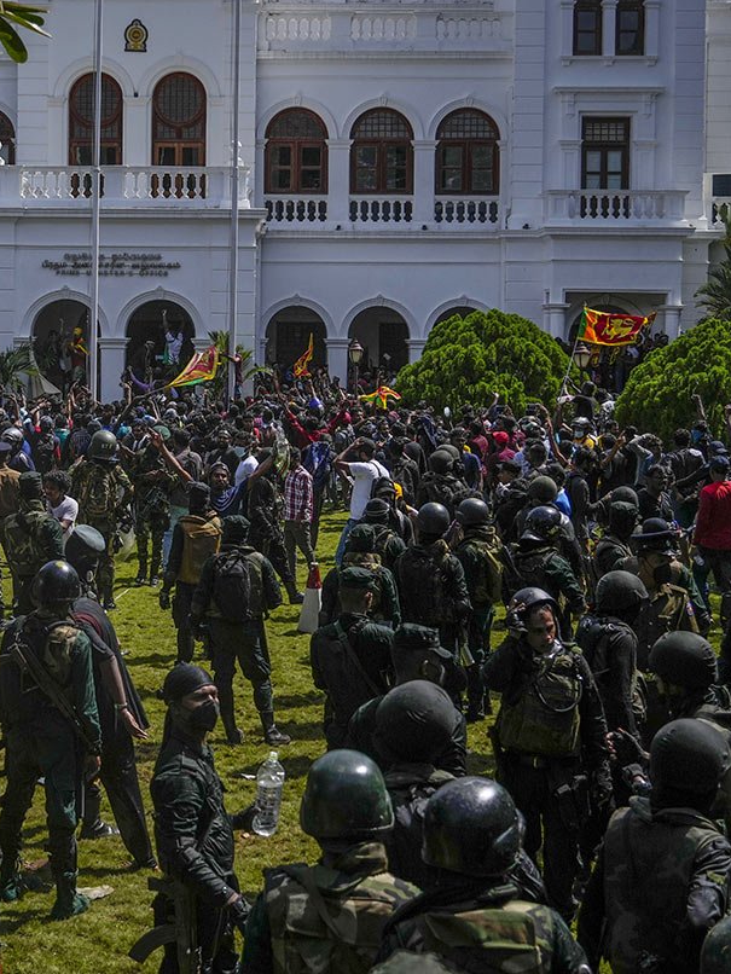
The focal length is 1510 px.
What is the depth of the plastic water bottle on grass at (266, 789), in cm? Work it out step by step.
Endpoints: (274, 751), (264, 837)
Physical size: about 38.0 cm
Size in pixels = sqrt((274 - 264)^2 + (837 - 751)^2) = 87 px
Depth = focal length * physical size / size in pixels = 1510 * 38.0 / 87 = 659.5 cm
